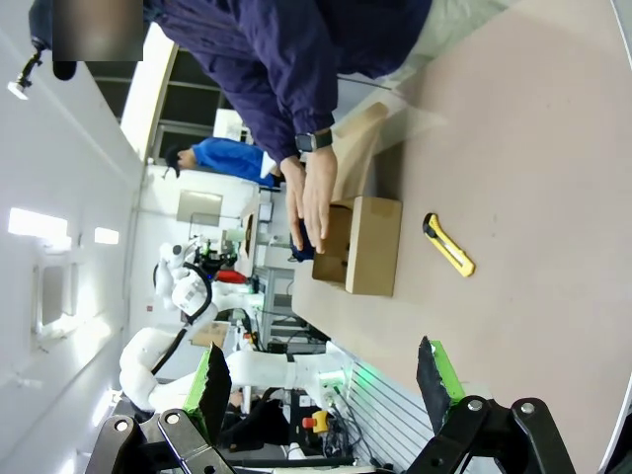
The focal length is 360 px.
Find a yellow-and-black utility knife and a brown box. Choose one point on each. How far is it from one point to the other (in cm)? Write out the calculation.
Yellow-and-black utility knife: at (433, 231), depth ≈ 54.9 cm
Brown box: at (358, 261), depth ≈ 64.1 cm
Gap in the image plane ≈ 11.9 cm
Depth gap = 64.1 − 54.9 = 9.2 cm
Distance = √(gap in the image plane² + depth gap²) = √(11.9² + 9.2²) = 15.0 cm
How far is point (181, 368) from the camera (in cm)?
542.8
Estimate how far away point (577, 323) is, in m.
0.29
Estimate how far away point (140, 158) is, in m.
5.52
